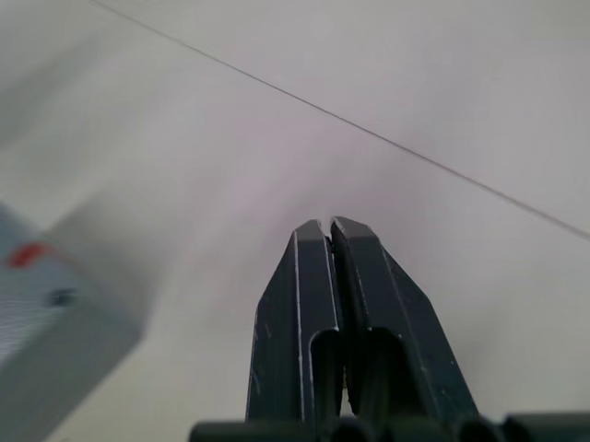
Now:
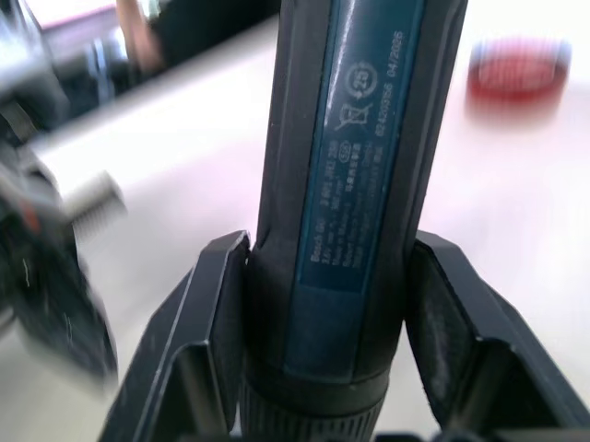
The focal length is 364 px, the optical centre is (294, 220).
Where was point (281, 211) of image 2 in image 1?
moved
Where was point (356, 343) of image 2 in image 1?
moved
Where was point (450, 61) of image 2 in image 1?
moved
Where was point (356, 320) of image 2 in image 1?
moved
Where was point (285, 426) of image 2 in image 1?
moved
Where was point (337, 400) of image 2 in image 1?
moved
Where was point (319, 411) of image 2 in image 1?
moved
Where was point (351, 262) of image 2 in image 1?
moved
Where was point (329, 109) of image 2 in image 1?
moved
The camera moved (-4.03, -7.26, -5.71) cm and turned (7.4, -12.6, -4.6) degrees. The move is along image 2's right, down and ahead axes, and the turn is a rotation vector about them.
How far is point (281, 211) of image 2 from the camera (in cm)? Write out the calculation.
Match in image 1: it moved, so can't triangulate
Depth by eye ≈ 7.2 cm
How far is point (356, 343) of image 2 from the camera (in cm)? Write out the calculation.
Match in image 1: it moved, so can't triangulate
Depth by eye ≈ 7.4 cm
